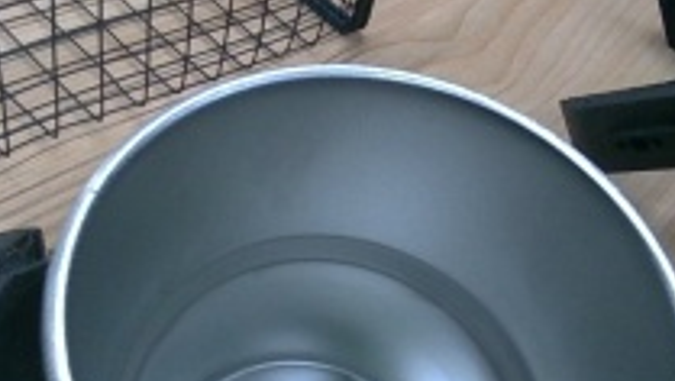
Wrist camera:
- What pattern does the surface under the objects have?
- It has a light brown wood-grain pattern.
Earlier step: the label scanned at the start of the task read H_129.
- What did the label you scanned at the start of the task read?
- H_129
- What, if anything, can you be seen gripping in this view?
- Nothing that can be seen
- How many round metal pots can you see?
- One
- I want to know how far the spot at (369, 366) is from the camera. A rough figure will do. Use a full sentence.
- From the lens, the spot at (369, 366) is about 14 centimetres away.
